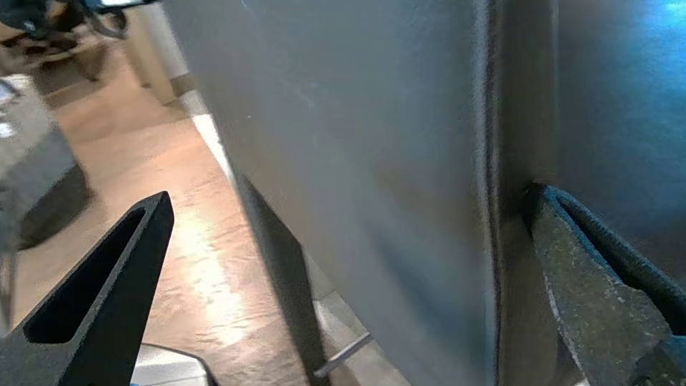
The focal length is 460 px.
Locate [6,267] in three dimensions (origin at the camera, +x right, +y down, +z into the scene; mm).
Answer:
(-408, 90, 526)

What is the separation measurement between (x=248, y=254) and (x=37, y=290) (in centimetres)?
59.0

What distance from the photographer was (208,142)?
1544 millimetres

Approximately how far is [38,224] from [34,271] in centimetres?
15.3

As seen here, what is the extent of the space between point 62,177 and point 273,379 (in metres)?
0.964

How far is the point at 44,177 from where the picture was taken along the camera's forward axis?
127.7 centimetres

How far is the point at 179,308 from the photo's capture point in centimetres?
99.1

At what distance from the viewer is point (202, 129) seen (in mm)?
1621

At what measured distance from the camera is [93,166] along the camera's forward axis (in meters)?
1.588

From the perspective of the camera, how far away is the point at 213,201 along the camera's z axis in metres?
1.274

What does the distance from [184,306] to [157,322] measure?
6.7 centimetres

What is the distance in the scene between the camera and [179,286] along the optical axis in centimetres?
104.3

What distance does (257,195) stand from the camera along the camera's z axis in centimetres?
46.5

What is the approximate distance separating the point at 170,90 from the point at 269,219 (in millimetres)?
1459

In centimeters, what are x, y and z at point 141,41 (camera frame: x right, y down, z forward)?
(-70.7, -53.3, 160.6)

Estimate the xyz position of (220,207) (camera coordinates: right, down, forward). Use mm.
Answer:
(-336, 41, 1249)

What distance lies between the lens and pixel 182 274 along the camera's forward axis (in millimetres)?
1075
